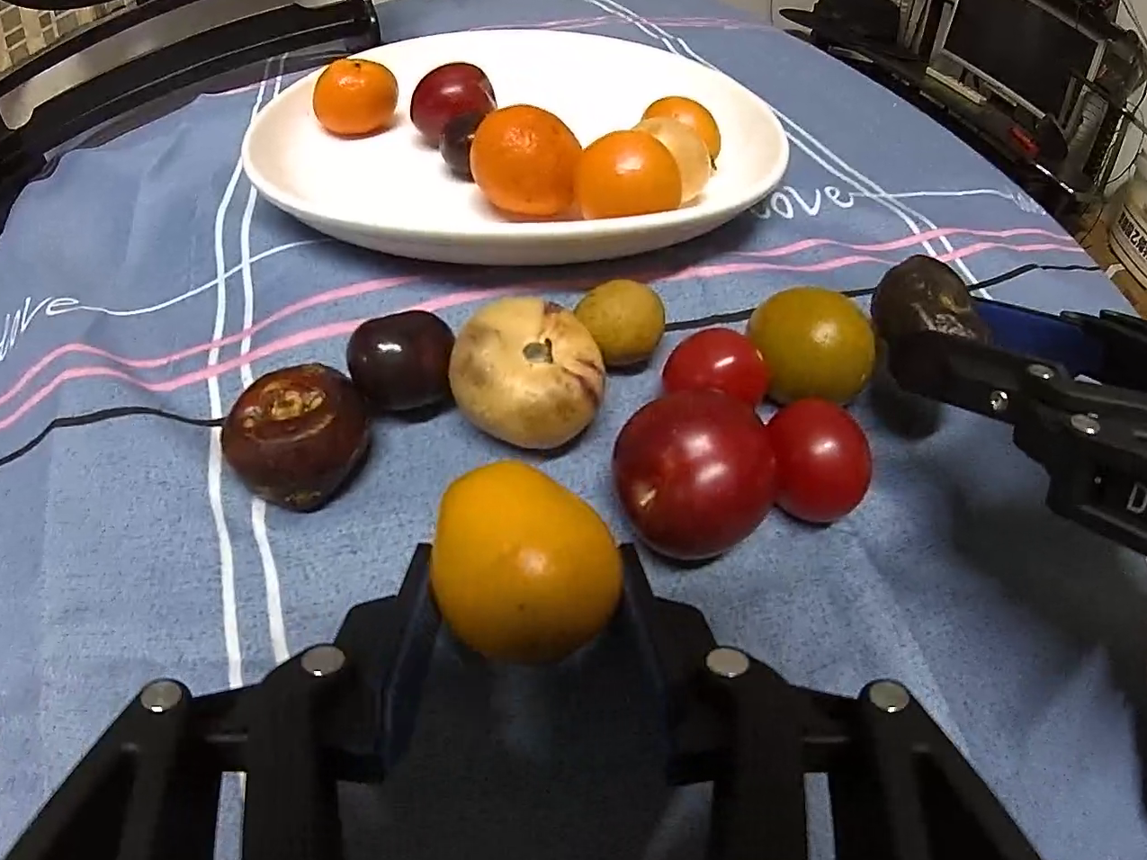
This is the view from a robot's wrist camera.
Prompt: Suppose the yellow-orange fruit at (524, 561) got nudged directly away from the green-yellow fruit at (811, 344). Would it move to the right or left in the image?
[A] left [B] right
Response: [A]

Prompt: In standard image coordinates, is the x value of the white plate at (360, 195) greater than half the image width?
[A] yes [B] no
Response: [B]

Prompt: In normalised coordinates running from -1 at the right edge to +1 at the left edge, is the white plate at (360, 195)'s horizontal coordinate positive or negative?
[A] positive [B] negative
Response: [A]

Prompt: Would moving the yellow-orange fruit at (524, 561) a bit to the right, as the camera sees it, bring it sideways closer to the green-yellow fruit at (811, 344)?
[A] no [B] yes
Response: [B]

